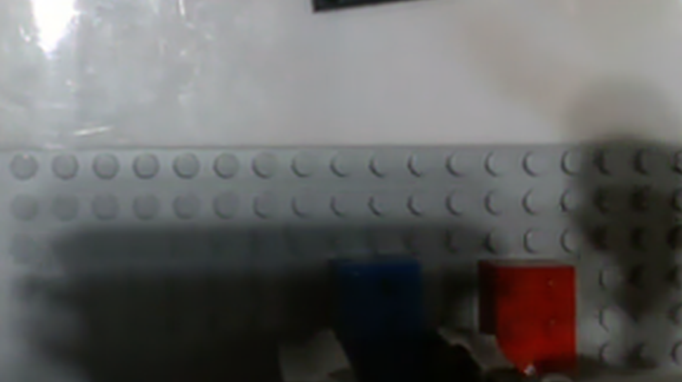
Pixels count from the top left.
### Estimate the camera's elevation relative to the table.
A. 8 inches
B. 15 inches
A.

